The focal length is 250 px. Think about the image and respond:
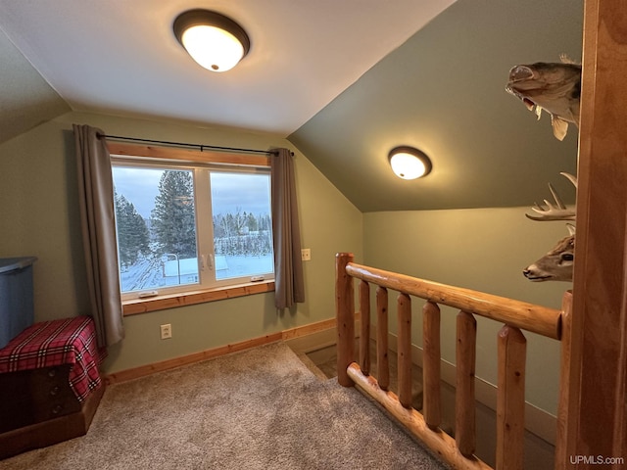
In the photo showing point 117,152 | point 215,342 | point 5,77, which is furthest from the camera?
point 215,342

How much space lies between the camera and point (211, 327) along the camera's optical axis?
96.0 inches

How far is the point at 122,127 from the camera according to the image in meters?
2.04

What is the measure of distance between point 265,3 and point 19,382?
2304mm

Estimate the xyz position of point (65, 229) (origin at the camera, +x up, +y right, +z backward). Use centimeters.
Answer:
(4, -186, -191)

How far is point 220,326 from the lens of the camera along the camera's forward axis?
2.48 m

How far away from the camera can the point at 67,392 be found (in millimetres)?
1491

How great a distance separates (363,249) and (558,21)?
2564 millimetres

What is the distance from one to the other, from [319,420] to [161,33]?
7.36 feet

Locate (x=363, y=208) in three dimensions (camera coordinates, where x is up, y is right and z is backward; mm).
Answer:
(333, 624, -3150)

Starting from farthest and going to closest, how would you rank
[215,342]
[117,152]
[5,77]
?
[215,342]
[117,152]
[5,77]

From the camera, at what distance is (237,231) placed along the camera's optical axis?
2.64m

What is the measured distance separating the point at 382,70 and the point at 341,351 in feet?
6.03

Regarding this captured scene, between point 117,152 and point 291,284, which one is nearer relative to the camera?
point 117,152

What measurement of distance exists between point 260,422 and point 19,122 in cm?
249

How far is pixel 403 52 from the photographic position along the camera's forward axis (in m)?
1.31

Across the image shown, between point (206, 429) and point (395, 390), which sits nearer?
point (206, 429)

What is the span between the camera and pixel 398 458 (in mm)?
1282

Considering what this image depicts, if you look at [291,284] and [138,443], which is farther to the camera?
[291,284]

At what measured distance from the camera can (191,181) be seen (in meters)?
2.38

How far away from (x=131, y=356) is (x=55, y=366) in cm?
72

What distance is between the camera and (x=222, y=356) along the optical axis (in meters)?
2.45

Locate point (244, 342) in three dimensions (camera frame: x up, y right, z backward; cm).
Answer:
(-109, -70, -259)
